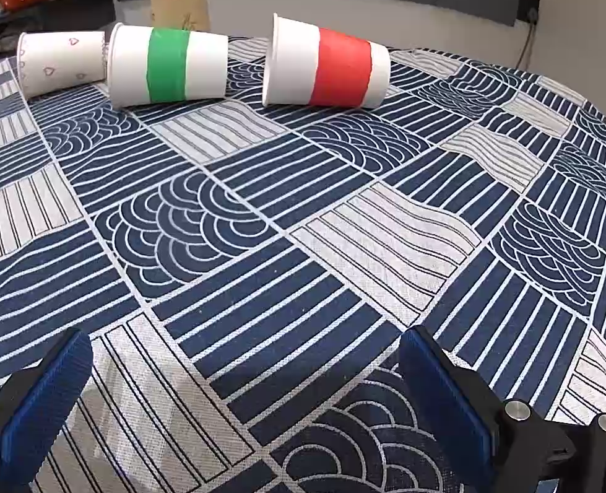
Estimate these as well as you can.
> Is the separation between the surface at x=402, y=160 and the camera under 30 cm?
yes
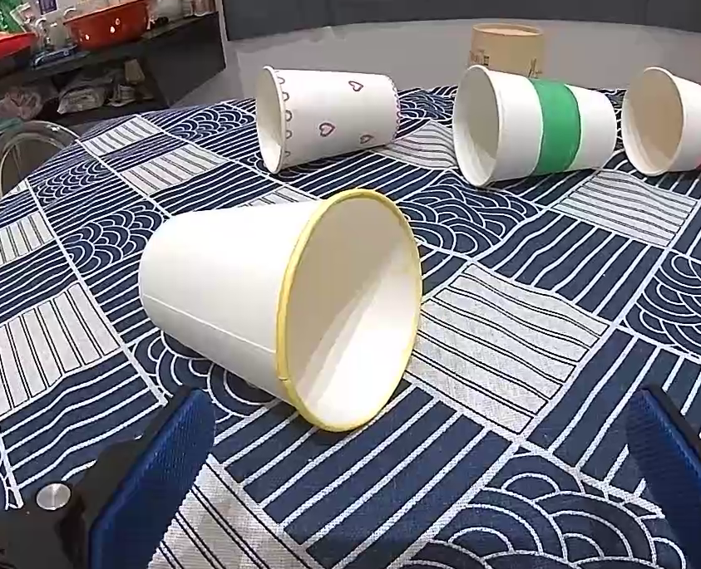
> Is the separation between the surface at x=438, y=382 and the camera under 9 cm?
no
